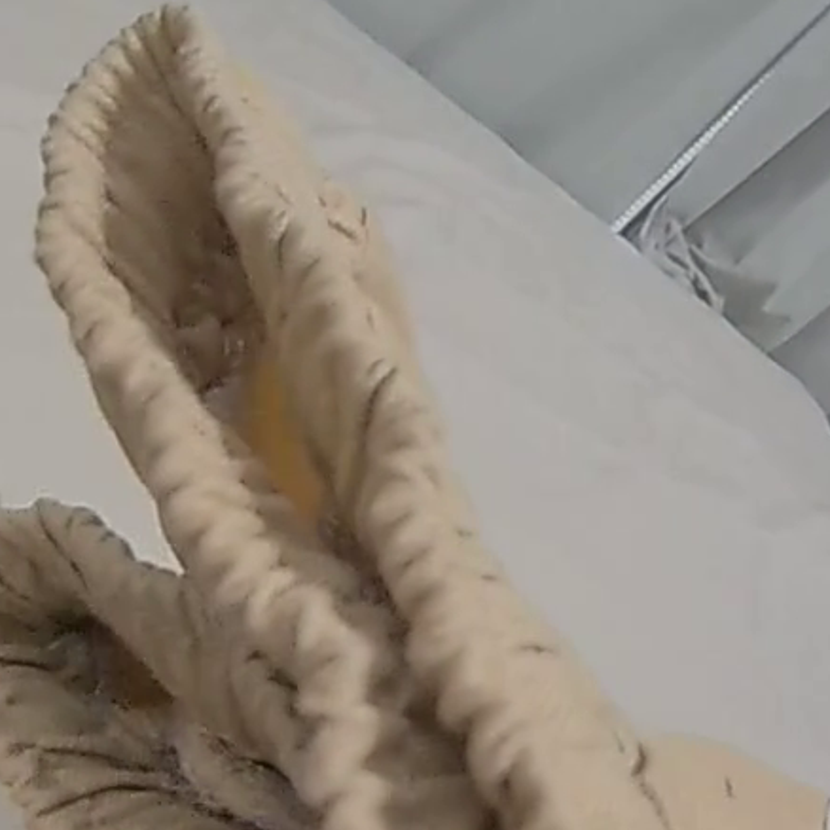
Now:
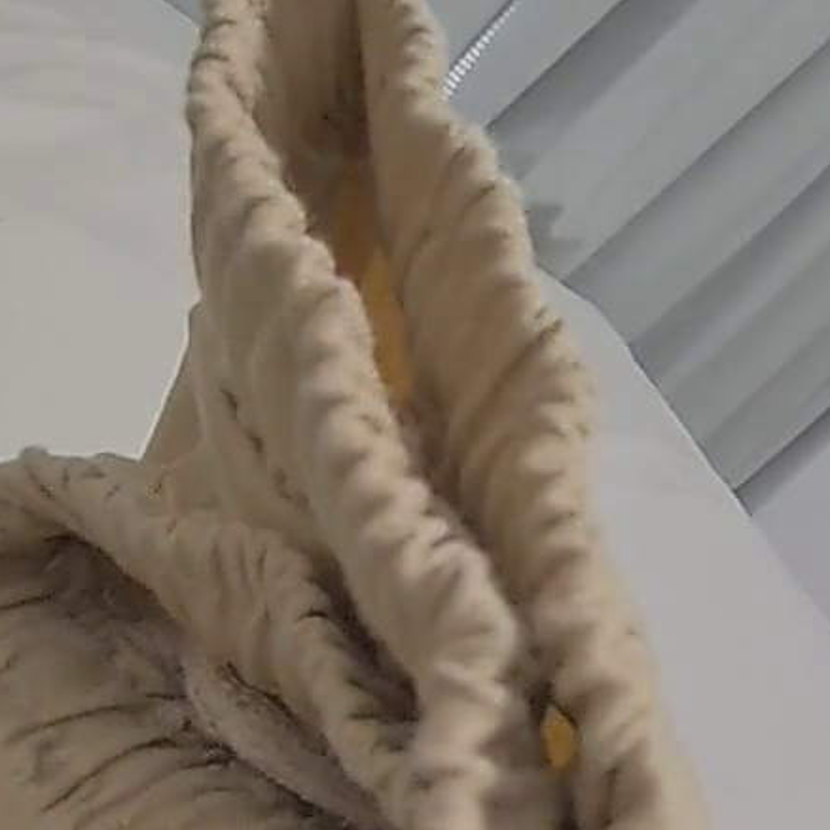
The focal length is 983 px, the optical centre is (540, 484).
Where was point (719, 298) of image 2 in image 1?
out of view
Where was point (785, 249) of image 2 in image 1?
out of view
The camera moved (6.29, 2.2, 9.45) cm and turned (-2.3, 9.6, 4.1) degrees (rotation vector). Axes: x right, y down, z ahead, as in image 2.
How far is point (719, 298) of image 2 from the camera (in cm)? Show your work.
Match in image 1: out of view, so can't triangulate
Estimated depth ≈ 182.7 cm
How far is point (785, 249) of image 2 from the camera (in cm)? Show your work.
Match in image 1: out of view, so can't triangulate
Estimated depth ≈ 178.5 cm
